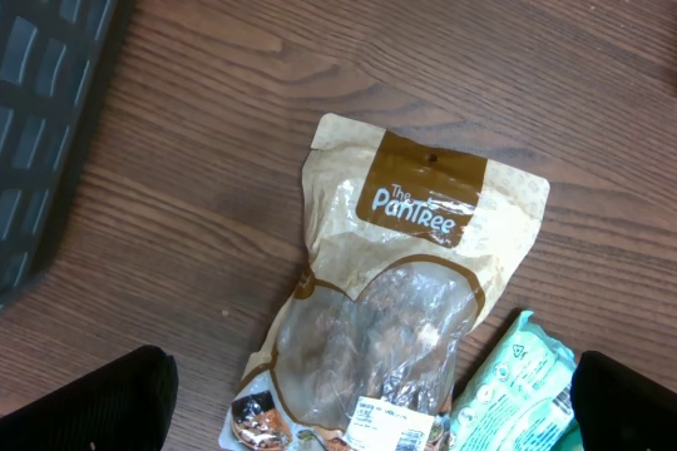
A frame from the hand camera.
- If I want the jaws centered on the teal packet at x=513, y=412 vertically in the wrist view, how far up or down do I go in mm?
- Down: 158 mm.
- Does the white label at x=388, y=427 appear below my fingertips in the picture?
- Yes.
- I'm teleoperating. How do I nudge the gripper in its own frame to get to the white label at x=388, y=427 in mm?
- Right: 12 mm / down: 148 mm / forward: 98 mm.
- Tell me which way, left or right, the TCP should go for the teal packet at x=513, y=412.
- Right.
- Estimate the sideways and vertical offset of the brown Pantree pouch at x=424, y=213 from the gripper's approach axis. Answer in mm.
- Right: 35 mm / down: 31 mm.
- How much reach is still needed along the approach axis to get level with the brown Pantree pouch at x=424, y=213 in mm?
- About 158 mm.
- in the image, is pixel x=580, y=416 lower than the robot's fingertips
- Yes.
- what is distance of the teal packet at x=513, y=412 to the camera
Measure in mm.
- About 270 mm.
